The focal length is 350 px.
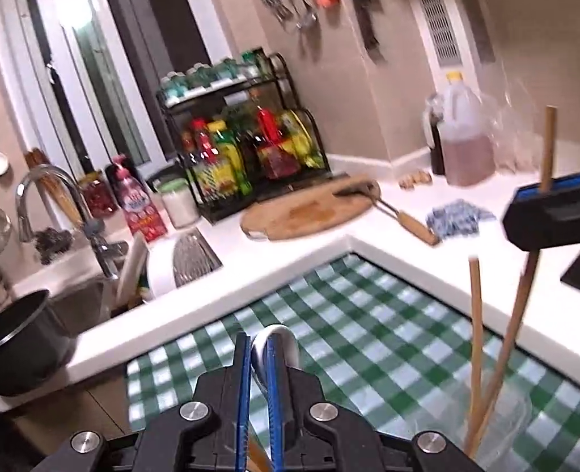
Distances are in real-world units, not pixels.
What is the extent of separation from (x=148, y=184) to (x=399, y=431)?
3.417ft

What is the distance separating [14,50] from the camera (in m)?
0.815

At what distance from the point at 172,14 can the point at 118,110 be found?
1.305 feet

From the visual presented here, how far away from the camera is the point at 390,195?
0.784 m

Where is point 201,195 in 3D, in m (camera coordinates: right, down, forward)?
(-0.255, -0.119, 0.986)

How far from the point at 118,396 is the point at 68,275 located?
596 mm

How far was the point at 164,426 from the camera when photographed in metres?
0.066

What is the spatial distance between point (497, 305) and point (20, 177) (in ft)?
4.060

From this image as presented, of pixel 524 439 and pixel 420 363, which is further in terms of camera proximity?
pixel 420 363

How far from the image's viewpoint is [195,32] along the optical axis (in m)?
1.048

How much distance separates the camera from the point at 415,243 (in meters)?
0.562

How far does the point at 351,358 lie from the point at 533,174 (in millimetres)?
619

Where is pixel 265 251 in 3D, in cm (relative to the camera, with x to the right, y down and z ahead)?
(-5.0, 3.2, 71.5)

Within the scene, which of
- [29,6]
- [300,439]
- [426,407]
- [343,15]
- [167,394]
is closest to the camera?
[300,439]

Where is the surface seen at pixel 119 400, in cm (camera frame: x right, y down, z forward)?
(-33.0, 32.1, 56.8)

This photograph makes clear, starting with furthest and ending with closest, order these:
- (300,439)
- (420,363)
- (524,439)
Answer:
(420,363), (524,439), (300,439)

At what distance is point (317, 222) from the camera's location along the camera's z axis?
0.719m

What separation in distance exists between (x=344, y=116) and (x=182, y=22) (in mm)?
683

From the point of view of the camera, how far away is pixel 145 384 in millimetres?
497

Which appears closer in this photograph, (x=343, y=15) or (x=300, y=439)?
(x=300, y=439)

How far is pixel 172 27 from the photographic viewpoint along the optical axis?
3.328ft

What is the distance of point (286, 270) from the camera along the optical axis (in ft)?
2.113

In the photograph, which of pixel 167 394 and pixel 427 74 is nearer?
pixel 167 394
